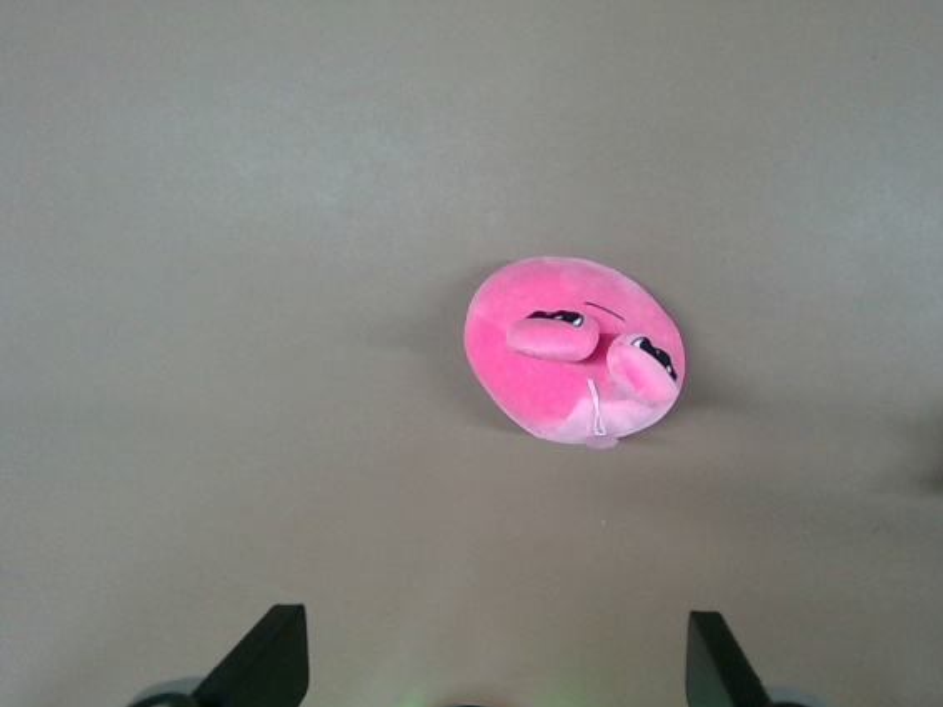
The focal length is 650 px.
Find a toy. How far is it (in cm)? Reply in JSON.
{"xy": [572, 350], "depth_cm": 42.8}
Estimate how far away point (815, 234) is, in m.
0.569
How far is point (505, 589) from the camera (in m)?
0.657
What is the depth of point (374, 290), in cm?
59.9
